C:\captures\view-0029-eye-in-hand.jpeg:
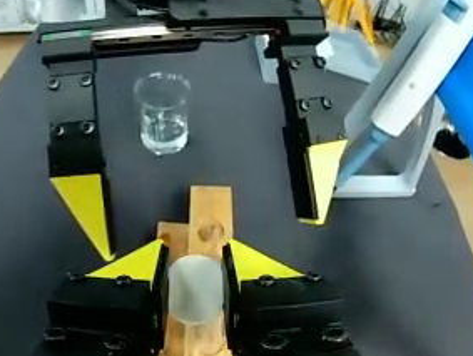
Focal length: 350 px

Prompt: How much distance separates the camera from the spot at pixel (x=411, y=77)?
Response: 8.8 in

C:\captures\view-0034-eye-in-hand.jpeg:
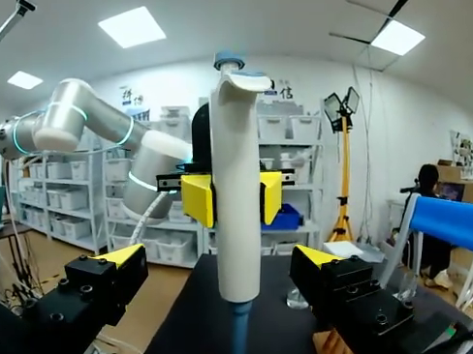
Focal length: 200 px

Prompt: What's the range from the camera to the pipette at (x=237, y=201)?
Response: 3.7 in

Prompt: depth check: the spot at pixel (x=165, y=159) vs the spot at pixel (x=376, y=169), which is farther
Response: the spot at pixel (x=376, y=169)

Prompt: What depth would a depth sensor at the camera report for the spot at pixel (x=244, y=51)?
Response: 89.9 in

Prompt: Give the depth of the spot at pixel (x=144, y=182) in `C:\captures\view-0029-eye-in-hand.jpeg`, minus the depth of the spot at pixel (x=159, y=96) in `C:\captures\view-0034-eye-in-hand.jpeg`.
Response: -80.8 in

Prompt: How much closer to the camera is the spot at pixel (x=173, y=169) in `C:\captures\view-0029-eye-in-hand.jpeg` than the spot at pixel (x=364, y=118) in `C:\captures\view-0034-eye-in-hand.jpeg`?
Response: 73.2 in

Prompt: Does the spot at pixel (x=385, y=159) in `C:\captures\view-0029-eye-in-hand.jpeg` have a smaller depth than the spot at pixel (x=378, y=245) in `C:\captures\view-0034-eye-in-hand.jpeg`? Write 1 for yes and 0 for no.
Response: 1

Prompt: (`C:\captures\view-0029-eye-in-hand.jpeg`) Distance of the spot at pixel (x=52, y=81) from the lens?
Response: 5.0 in

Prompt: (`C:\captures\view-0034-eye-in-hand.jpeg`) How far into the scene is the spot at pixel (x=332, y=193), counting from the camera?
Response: 90.5 in

